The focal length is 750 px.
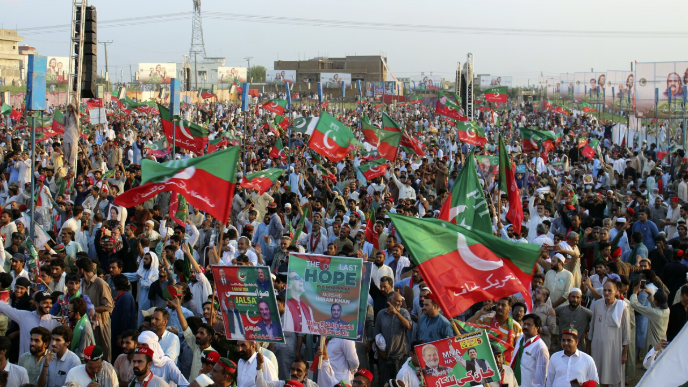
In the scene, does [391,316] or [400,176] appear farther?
[400,176]

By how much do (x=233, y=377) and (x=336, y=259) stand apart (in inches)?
50.2

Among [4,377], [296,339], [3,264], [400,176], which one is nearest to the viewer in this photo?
[4,377]

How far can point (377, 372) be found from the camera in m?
8.59

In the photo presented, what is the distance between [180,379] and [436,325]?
8.42 feet

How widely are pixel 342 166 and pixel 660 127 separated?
64.8ft

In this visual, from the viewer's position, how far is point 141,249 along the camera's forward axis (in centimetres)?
971

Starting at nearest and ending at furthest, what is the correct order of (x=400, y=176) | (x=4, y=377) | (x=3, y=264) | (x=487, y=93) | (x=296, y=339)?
1. (x=4, y=377)
2. (x=296, y=339)
3. (x=3, y=264)
4. (x=400, y=176)
5. (x=487, y=93)

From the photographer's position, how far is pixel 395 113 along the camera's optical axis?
52.7m

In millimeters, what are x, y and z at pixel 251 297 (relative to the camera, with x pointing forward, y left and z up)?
(6215, 765, -863)

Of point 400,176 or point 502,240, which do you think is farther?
point 400,176

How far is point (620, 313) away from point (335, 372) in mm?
3201

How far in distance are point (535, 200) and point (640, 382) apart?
10.9m

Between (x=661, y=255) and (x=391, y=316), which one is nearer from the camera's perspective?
(x=391, y=316)

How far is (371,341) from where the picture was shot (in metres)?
8.07

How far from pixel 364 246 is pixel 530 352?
420cm

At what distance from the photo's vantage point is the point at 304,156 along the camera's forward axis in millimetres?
21656

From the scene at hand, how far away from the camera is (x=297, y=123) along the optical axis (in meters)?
17.7

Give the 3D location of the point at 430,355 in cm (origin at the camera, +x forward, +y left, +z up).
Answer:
(580, -67, -125)

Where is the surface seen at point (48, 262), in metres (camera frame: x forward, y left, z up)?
(8.61, 3.40, -0.79)

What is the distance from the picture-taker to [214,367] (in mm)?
5895

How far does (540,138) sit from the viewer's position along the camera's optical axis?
20594 millimetres

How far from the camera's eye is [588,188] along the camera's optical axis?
15727 mm
